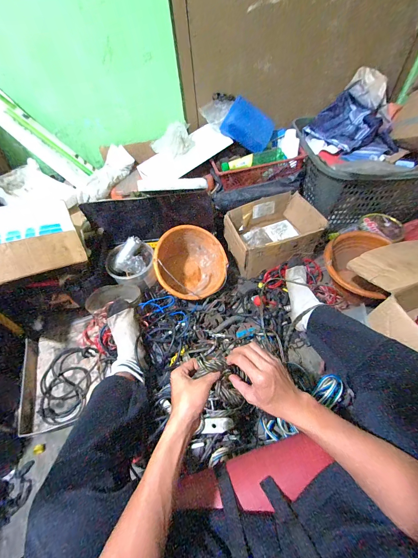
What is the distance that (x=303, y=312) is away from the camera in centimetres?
75.9

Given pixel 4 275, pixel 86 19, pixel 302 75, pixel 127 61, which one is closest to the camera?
pixel 4 275

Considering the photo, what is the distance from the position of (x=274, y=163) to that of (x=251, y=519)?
962mm

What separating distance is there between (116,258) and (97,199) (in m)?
0.23

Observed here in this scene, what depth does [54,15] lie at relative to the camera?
0.72 metres

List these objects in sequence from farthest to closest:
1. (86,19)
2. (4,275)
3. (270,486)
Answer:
(86,19) → (4,275) → (270,486)

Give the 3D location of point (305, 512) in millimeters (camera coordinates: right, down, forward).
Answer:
(153, 368, 398)

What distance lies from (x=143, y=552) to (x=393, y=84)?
1588 mm

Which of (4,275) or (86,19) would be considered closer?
(4,275)

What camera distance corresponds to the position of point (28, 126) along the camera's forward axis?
2.675 feet

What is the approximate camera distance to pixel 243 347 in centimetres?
43.3

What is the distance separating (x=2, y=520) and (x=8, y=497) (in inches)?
1.77

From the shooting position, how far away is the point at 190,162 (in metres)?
0.88

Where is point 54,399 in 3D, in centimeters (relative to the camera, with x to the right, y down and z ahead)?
(-47.3, 37.0, 77.0)

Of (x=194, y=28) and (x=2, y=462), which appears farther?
(x=194, y=28)

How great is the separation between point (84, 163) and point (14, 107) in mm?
239

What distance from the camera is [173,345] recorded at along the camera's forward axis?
30.72 inches

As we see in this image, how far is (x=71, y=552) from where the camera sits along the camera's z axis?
13.99 inches

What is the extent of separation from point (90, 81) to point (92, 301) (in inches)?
29.16

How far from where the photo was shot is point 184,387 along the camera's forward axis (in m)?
0.42

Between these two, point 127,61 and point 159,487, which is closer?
point 159,487

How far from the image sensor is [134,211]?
83.8 cm

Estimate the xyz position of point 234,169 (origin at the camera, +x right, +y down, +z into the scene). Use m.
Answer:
(0.090, -0.388, 0.894)
